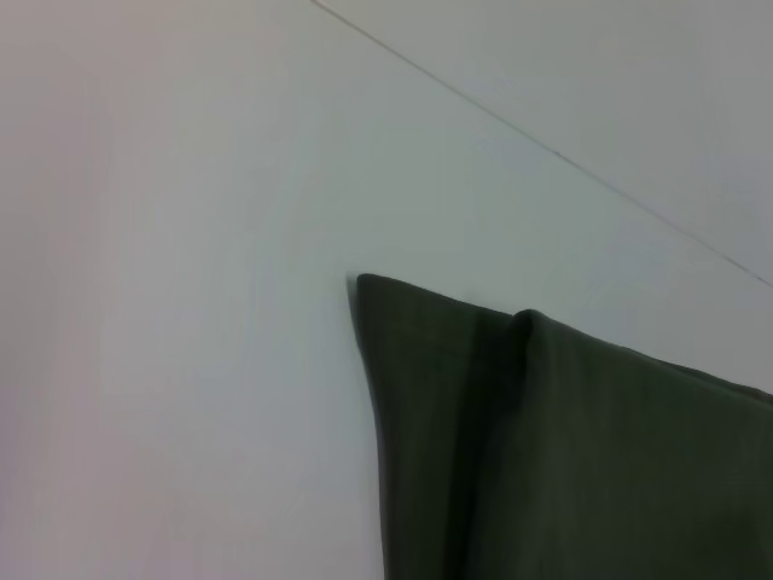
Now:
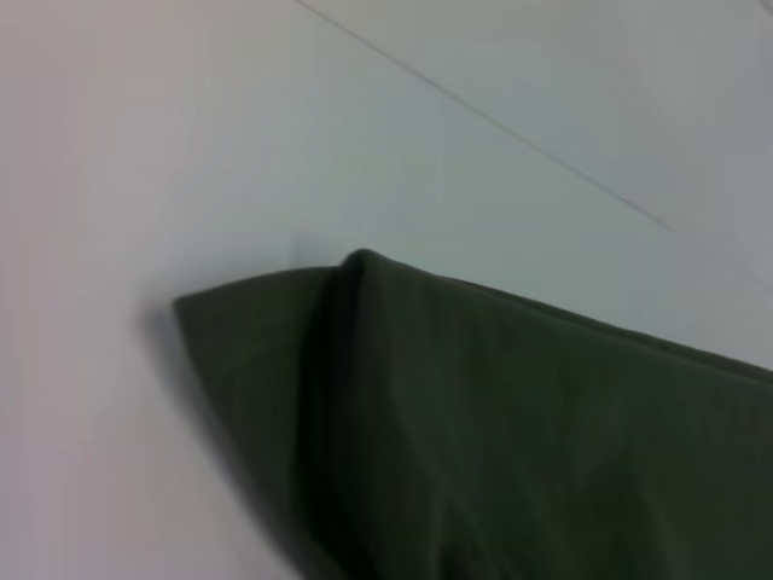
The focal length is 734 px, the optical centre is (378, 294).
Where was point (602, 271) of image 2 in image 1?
[715, 329]
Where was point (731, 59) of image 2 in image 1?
out of view
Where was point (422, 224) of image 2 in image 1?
[563, 288]
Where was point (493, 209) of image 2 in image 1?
[620, 273]
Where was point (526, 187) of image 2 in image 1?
[646, 251]
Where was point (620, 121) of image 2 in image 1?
[725, 183]
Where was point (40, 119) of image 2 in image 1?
[285, 210]
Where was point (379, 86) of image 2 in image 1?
[522, 163]
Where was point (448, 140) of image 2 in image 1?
[580, 210]
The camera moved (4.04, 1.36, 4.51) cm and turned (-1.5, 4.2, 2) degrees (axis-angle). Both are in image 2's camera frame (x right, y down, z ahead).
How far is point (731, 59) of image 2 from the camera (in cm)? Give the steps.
Match in image 1: out of view, so can't triangulate
Depth ~ 72.2 cm
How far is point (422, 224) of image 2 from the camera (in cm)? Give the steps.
Match in image 1: (563, 288)
Lens distortion: small
Without the rotation = (563, 288) rotated by (1.5, -4.2, -2) degrees = (506, 264)
Shift in x = 506 - 422 = 84 px
Pixels from centre = 506 - 378 = 128 px
Depth = (focal length * move right - pixels from centre * move ahead) / shift = (734 * 4.04 - 128 * 4.51) / 84 = (2965.36 - 577.28) / 84 = 2388.08 / 84 = 28.4 cm
